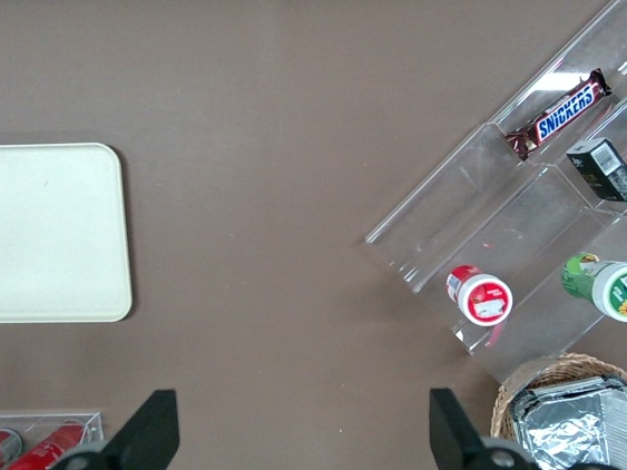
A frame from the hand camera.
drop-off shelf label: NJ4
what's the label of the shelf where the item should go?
the shelf label is NJ4.
From the camera, how far is the tray at (x=43, y=233)? I need it in meters. Roughly is fine.
About 0.66 metres from the camera.
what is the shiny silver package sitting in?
a woven basket
Find which of the point at (x=304, y=403) and the point at (x=538, y=427) lies farther from the camera.
I think the point at (x=304, y=403).
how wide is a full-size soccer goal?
about 7.32 meters (24 feet)
Give the 3D distance separating the point at (x=407, y=460) and the point at (x=231, y=428). I need it in meters. Roughly is fine.
About 0.27 metres apart.
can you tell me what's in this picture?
it's a view of a brown surface with a pale flat tray on the left, a clear stand holding a snickers bar and other small items on the right, and dark gripper fingers at the bottom.
From the camera, how far is the point at (x=407, y=460)? I need it in meters. Roughly is fine.
0.66 metres or so.
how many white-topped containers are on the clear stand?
there are two of them.
